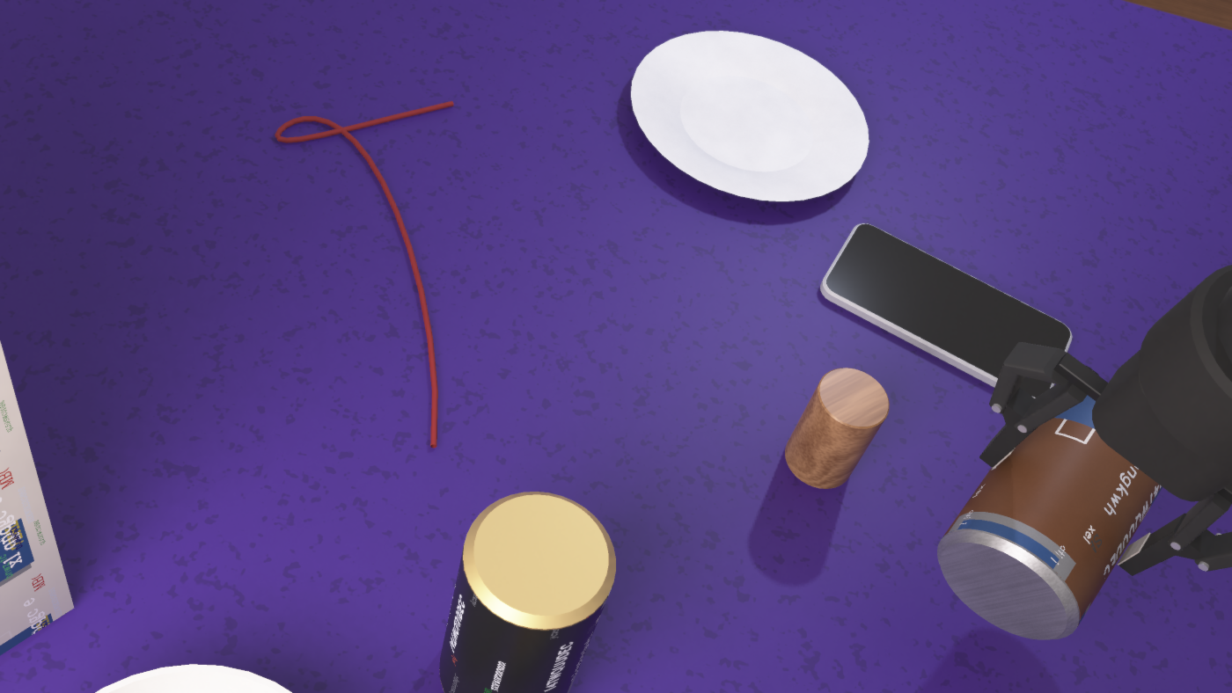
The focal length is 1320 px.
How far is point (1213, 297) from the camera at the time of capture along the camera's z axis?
50.6 cm

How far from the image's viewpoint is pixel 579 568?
562mm

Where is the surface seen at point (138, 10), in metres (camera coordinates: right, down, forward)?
(-0.323, -0.228, 0.895)

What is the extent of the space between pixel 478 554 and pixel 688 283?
0.328 m

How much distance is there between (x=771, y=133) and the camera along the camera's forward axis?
937 millimetres

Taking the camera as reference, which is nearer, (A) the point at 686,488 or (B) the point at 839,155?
(A) the point at 686,488

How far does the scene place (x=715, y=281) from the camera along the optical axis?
33.27 inches

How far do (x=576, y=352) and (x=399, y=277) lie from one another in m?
0.116

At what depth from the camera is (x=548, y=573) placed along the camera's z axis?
1.828ft

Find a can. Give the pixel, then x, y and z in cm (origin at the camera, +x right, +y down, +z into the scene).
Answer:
(1045, 528), at (20.0, 8.5, 61.7)

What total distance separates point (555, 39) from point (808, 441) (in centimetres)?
38.5

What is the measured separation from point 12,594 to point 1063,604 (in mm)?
475

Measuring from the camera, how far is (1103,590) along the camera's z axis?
0.757m

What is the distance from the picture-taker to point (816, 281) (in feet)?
2.829

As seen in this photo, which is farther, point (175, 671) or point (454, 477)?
point (454, 477)

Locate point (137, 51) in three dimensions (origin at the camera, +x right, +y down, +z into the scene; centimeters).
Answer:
(-31.5, -19.4, 87.1)

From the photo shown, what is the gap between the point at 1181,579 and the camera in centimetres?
77.2

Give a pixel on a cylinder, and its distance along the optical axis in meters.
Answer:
[836, 427], 0.717 meters

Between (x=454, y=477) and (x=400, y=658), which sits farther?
(x=454, y=477)
